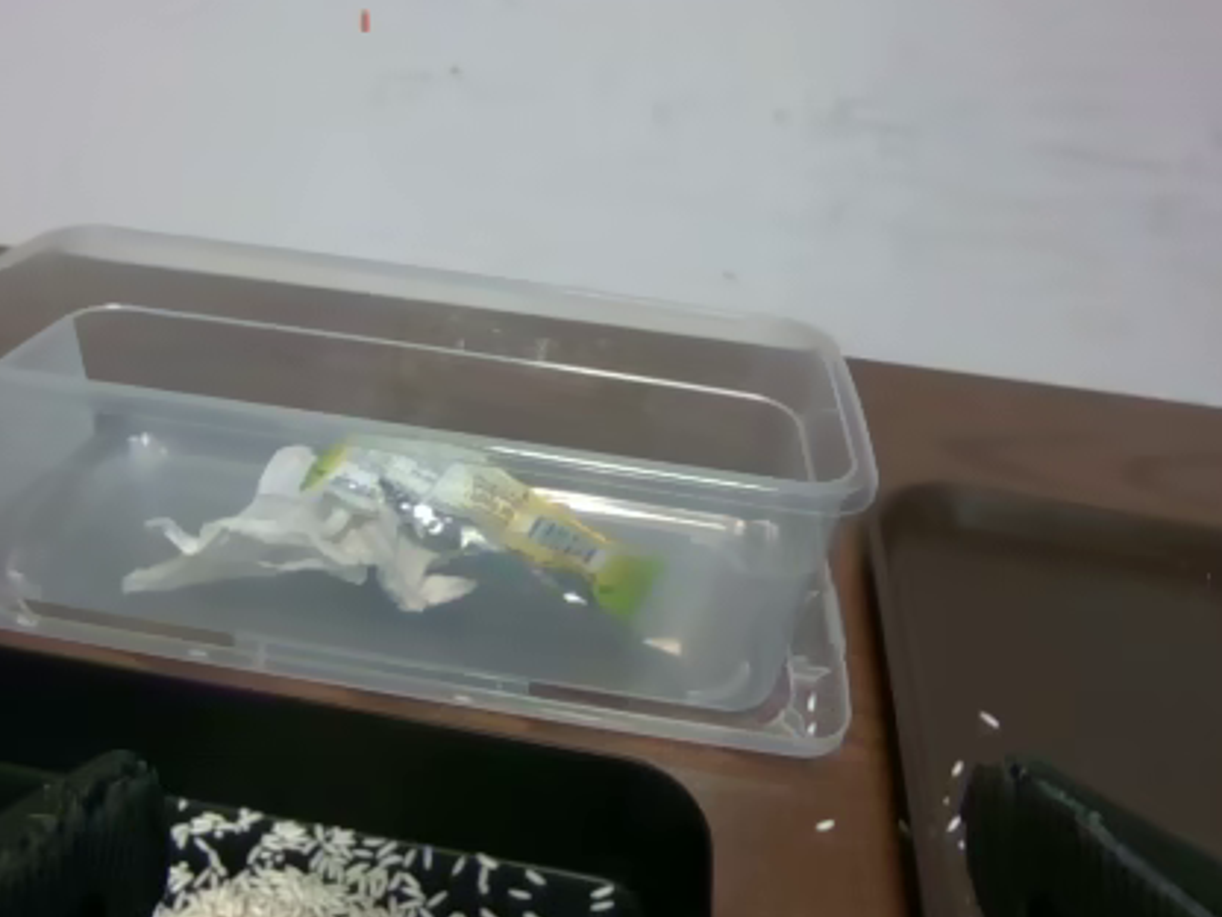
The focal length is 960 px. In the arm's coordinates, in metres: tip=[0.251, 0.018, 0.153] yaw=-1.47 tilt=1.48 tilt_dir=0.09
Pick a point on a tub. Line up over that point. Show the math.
Tub: at (353, 380)
Where the gripper would land: below the picture
Gap right in the picture ≈ -0.079 m
Gap up in the picture ≈ 0.304 m
Picture right, in the arm's axes = (cos(yaw), sin(yaw)) = (cos(-1.47), sin(-1.47)) = (0.101, -0.995)
Picture up, in the arm's axes = (-sin(yaw), cos(yaw)) = (0.995, 0.101)
Move = gap right × picture right + gap up × picture up = -0.079 × (0.101, -0.995) + 0.304 × (0.995, 0.101) = (0.295, 0.109) m
New position = tip + move = (0.251, 0.018) + (0.295, 0.109) = (0.546, 0.127) m
Length of the move = √(0.295² + 0.109²) = 0.314 m
Lined up already (within 0.02 m)? 0.314 ≥ 0.02, so no
